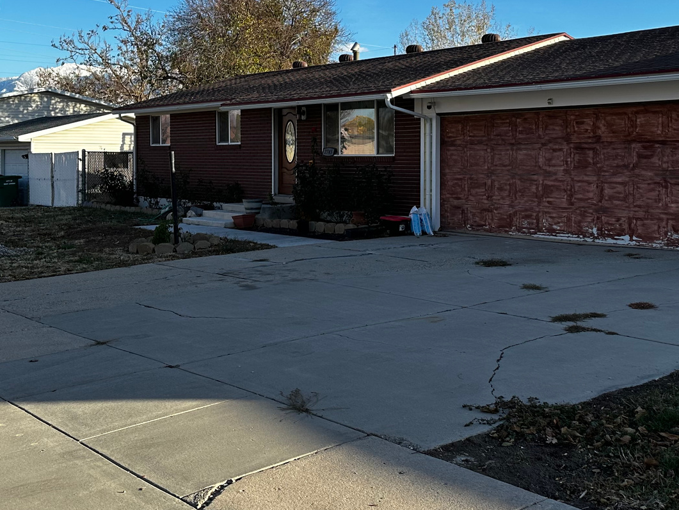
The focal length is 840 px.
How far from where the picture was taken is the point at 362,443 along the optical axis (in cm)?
467

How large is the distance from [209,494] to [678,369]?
3506 mm

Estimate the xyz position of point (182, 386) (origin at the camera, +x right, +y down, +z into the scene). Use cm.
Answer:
(-106, 88, 584)

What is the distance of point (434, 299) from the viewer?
29.3 ft

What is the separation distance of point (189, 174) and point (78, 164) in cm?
473

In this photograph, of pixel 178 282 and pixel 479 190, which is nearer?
pixel 178 282

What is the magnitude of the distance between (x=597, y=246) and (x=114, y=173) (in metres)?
15.7

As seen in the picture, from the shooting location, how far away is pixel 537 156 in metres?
14.0

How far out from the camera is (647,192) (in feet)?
41.3

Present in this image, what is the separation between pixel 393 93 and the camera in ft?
48.7

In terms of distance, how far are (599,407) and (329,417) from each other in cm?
162

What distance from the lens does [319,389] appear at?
18.6ft

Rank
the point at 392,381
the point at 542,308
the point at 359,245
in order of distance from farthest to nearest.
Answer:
the point at 359,245
the point at 542,308
the point at 392,381

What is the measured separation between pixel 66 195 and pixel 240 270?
1562 cm

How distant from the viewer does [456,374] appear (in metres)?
5.98

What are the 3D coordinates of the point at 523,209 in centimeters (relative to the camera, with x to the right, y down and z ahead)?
(318, -79, 1438)

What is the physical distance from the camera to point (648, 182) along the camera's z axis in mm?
12572

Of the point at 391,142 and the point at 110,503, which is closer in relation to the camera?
the point at 110,503

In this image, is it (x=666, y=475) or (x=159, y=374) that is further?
(x=159, y=374)

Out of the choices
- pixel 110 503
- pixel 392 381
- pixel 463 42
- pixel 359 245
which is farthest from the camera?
pixel 463 42

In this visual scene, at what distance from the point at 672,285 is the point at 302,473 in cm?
650

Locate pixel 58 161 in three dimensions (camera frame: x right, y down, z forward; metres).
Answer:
(-8.38, -2.81, 25.13)

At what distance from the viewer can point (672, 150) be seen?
40.2 ft
